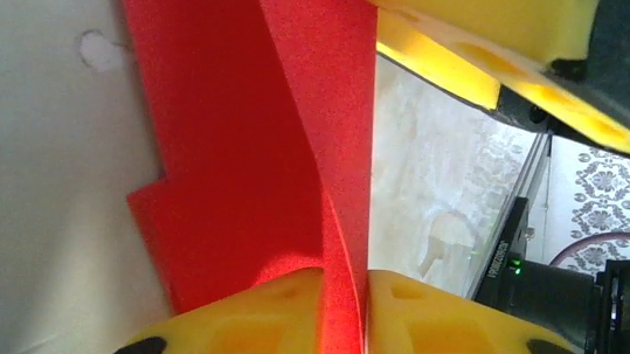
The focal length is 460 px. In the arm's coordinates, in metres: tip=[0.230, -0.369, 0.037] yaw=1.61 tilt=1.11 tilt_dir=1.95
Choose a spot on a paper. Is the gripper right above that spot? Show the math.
Paper: at (268, 74)
Going straight down, the gripper lands at: (345, 292)
Gap right in the image ≈ -0.016 m
Gap up in the image ≈ 0.045 m
Image right, in the arm's axes = (cos(yaw), sin(yaw)) = (cos(1.61), sin(1.61)) = (-0.039, 0.999)
Image up, in the arm's axes = (-sin(yaw), cos(yaw)) = (-0.999, -0.039)
Move = gap right * image right + gap up * image up = -0.016 * (-0.039, 0.999) + 0.045 * (-0.999, -0.039) = (-0.044, -0.018) m
New position = tip + move = (0.230, -0.369) + (-0.044, -0.018) = (0.186, -0.387) m
Distance to move = sqrt((-0.044)^2 + (-0.018)^2) = 0.048 m
Lined up (within 0.02 m)? 0.048 >= 0.02, so no
